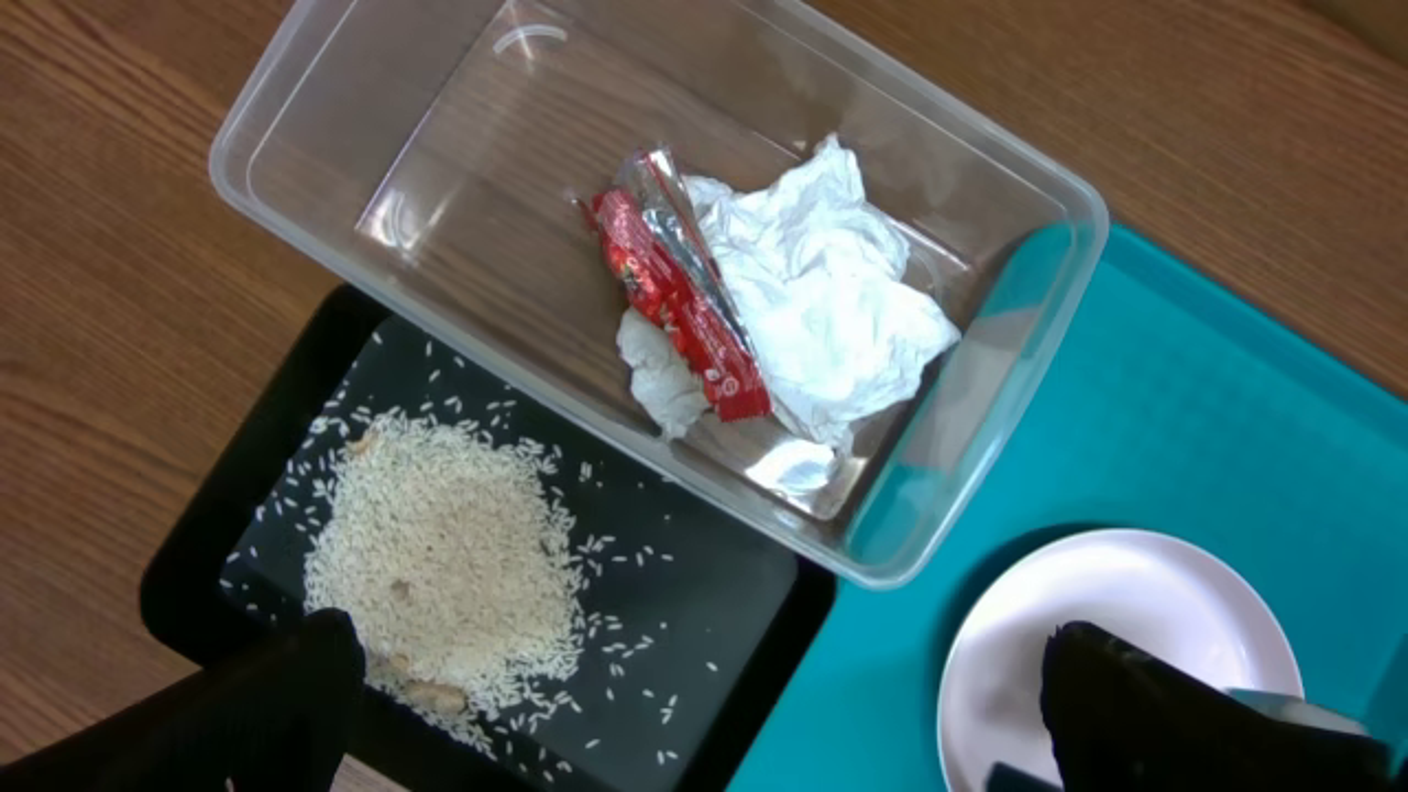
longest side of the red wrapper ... 12.2cm.
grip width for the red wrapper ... 4.0cm.
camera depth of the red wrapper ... 32.4cm.
